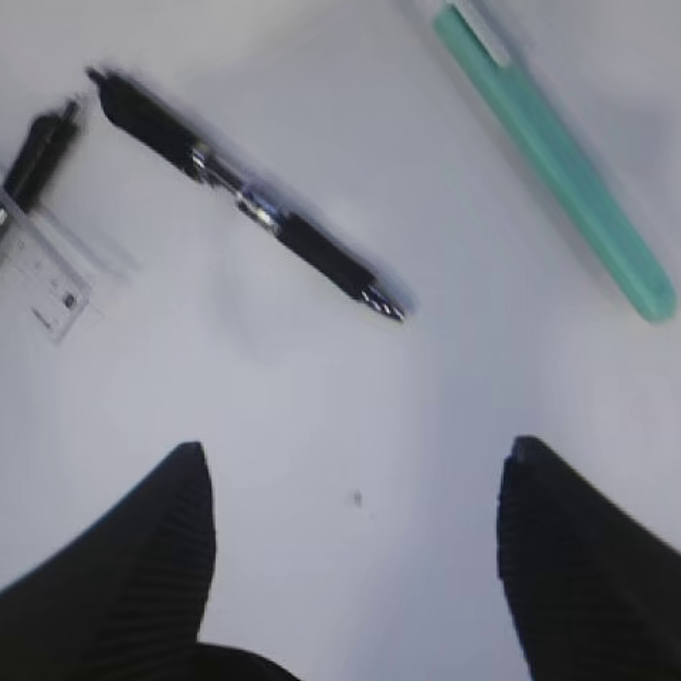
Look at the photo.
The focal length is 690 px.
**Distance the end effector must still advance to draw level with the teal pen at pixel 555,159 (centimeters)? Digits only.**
11.7

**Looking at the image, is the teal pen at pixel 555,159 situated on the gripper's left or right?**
right

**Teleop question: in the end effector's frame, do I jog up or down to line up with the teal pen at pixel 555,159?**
up

